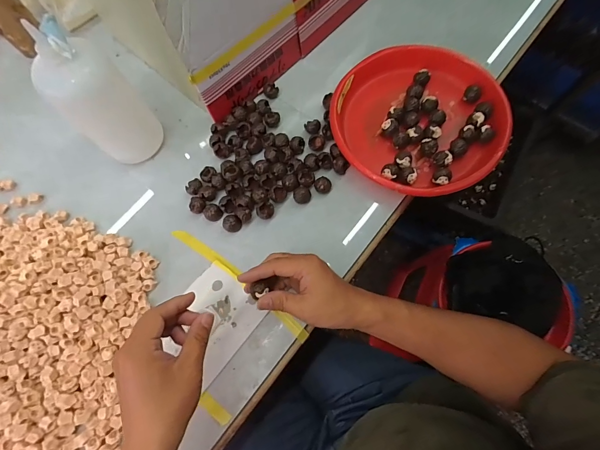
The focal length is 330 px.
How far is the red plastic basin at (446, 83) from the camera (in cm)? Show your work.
Opposite edges: (329, 120), (512, 120)
Physical size: about 27.4 cm
Size in pixels = 512 - 329 = 183 px
Depth = focal length * physical size / size in pixels = 330 * 27.4 / 183 = 49.4 cm
